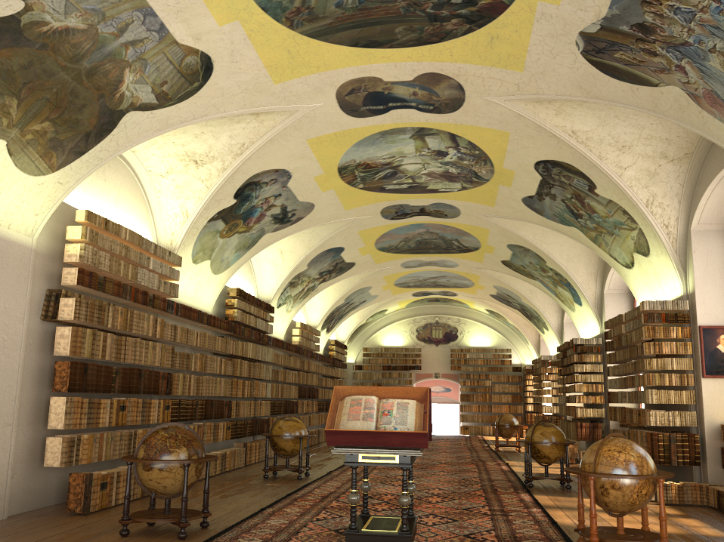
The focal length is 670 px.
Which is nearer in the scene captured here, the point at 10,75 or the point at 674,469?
the point at 10,75

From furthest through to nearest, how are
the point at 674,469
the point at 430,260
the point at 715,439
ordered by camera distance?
the point at 430,260 → the point at 674,469 → the point at 715,439

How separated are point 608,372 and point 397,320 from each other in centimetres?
2366

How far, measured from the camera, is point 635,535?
808 centimetres

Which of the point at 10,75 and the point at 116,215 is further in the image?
the point at 116,215

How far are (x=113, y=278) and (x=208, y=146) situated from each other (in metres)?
3.30

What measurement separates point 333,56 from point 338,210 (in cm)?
826

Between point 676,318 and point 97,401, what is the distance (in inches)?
425

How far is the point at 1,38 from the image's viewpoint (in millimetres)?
8012

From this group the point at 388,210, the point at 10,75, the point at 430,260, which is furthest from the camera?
the point at 430,260

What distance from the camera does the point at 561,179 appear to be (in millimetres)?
14873

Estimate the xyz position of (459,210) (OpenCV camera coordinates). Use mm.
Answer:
(2915, -1789, 20007)

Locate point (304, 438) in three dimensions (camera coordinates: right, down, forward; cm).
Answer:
(-133, 385, 1537)

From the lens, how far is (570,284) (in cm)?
2183

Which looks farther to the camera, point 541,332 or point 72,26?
point 541,332

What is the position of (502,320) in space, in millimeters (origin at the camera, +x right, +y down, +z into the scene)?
(8027, 2837, 38379)

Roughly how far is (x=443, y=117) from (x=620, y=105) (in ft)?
12.4

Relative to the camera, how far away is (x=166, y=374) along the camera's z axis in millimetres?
13855

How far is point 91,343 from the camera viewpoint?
10995 millimetres

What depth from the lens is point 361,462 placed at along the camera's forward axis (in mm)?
8260

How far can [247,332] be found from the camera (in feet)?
63.8

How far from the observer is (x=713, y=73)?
8.73 m

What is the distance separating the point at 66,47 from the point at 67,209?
3.53 metres
